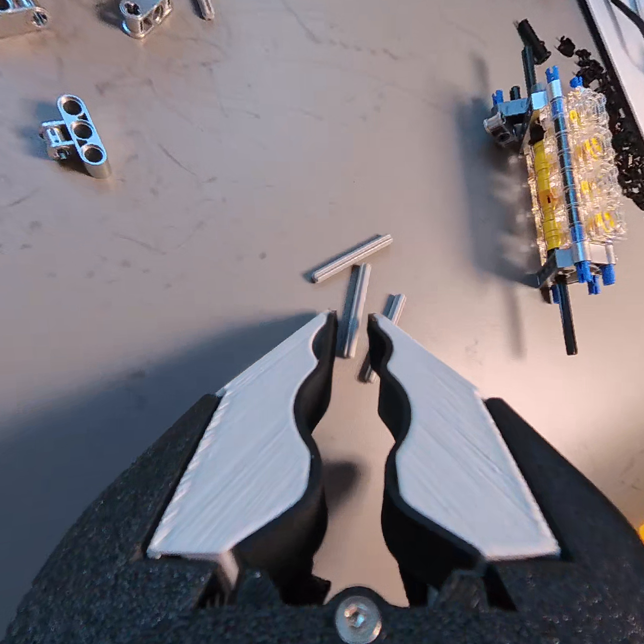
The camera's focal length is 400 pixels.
> farther from camera: pixel column 541, row 220 or the grey table @ column 188, row 203? Tell me briefly.
Pixel column 541, row 220, by depth.
> From where the camera stands, is pixel column 142, row 544 or pixel column 534, row 105 closer? Tell me briefly.
Pixel column 142, row 544 sits closer.
> Please identify which of pixel column 321, row 578 and pixel column 483, row 471 is nearest the camera. Tell me briefly.
Pixel column 483, row 471.
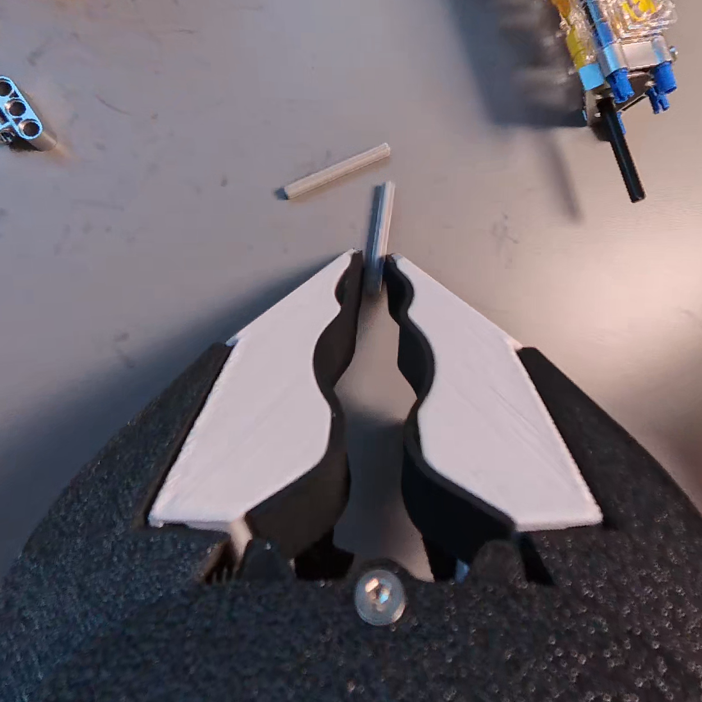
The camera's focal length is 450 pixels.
> From where the camera stands, is pixel column 351, row 587 or pixel column 520, row 277 closer? Tell me briefly.
Pixel column 351, row 587 sits closer.
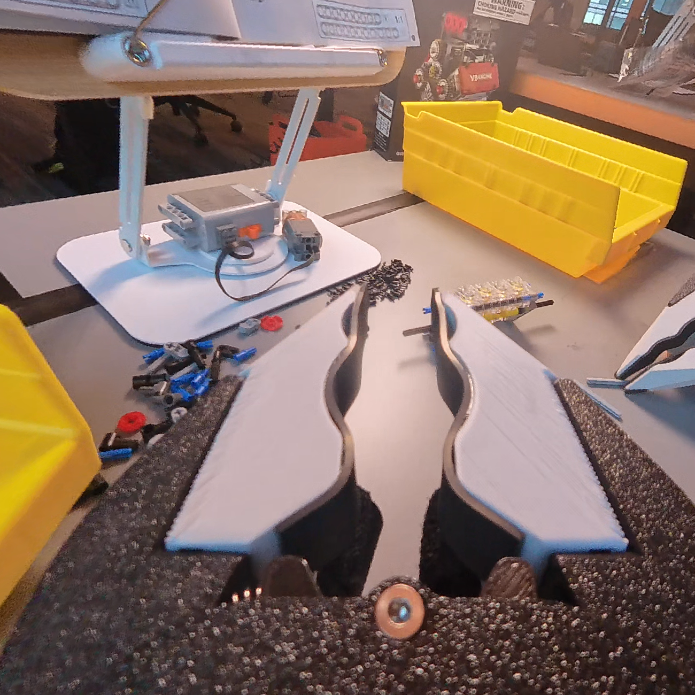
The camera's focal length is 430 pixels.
> From where the camera stands, is pixel column 346, row 16 or the grey battery box @ column 222, row 214 closer? Tell me briefly.
Pixel column 346, row 16 sits closer.
